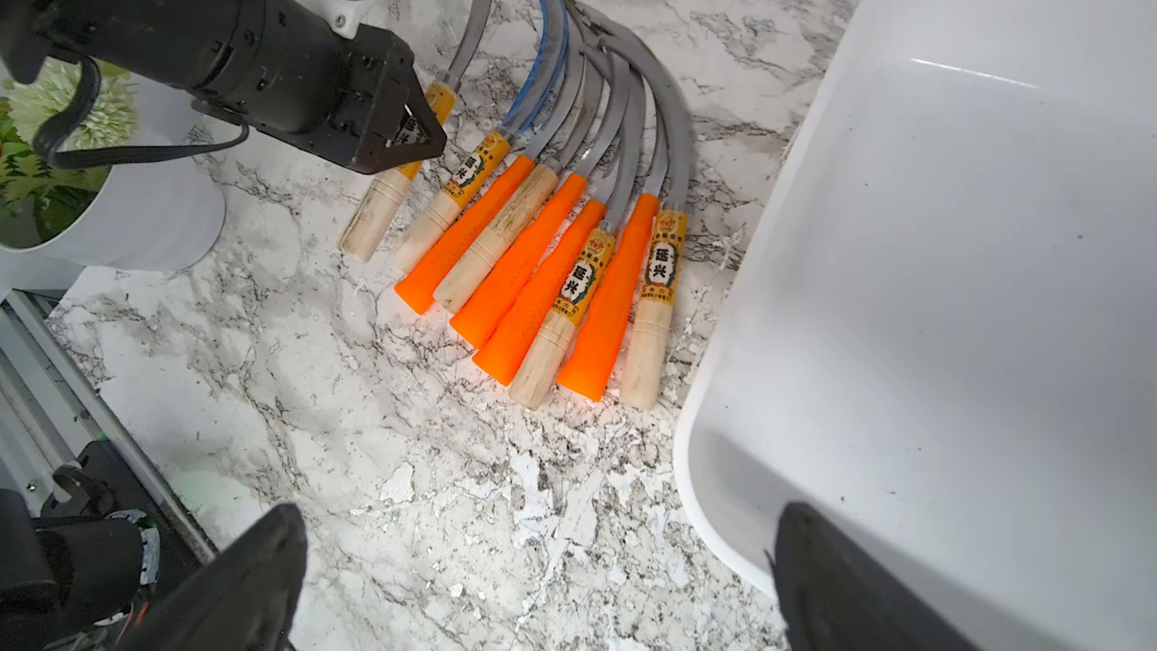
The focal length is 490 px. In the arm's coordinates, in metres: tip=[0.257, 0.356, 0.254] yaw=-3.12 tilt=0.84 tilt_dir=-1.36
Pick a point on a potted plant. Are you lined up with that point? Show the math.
Potted plant: pixel (143, 213)
Spot straight below the gripper: (607, 477)
Offset right in the image ≈ -0.341 m
Offset up in the image ≈ 0.173 m
Image right, in the arm's axes = (cos(yaw), sin(yaw)) = (cos(-3.12), sin(-3.12)) = (-1.000, -0.022)
Image up, in the arm's axes = (-sin(yaw), cos(yaw)) = (0.022, -1.000)
Move = offset right × image right + offset up × image up = -0.341 × (-1.000, -0.022) + 0.173 × (0.022, -1.000) = (0.345, -0.165) m
Target = tip + move = (0.257, 0.356) + (0.345, -0.165) = (0.602, 0.191) m
Distance to move = √(0.345² + (-0.165)²) = 0.382 m
Lined up (within 0.02 m)? 0.382 ≥ 0.02, so no
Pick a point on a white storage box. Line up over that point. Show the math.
White storage box: pixel (959, 277)
Spot straight below the gripper: (607, 477)
Offset right in the image ≈ 0.222 m
Offset up in the image ≈ 0.109 m
Image right, in the arm's axes = (cos(yaw), sin(yaw)) = (cos(-3.12), sin(-3.12)) = (-1.000, -0.022)
Image up, in the arm's axes = (-sin(yaw), cos(yaw)) = (0.022, -1.000)
Move = offset right × image right + offset up × image up = 0.222 × (-1.000, -0.022) + 0.109 × (0.022, -1.000) = (-0.220, -0.114) m
Target = tip + move = (0.257, 0.356) + (-0.220, -0.114) = (0.037, 0.242) m
Distance to move = √((-0.220)² + (-0.114)²) = 0.248 m
Lined up before moving (within 0.02 m)? 0.248 ≥ 0.02, so no
